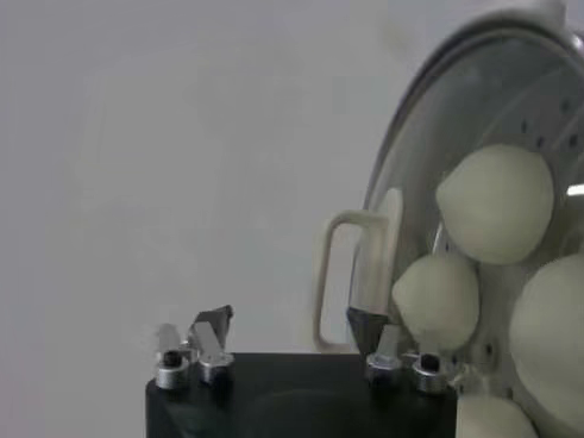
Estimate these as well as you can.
Estimate depth: the point at column 301, row 23. Use m.
Answer:
0.618 metres or so.
How far off is the point at column 290, row 275 from whoever took this picture, in m?
Answer:
That's 0.579 metres.
How far away does the point at column 30, row 170 sit from the point where this was shot, in m?
Answer:
Its depth is about 0.581 metres.
